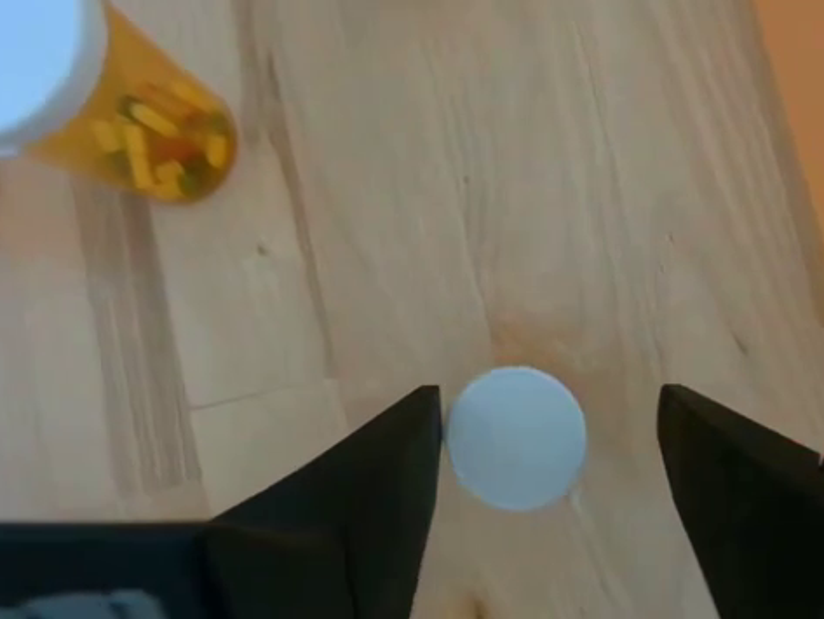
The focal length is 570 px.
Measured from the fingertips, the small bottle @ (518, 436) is 0.8 centimeters away.
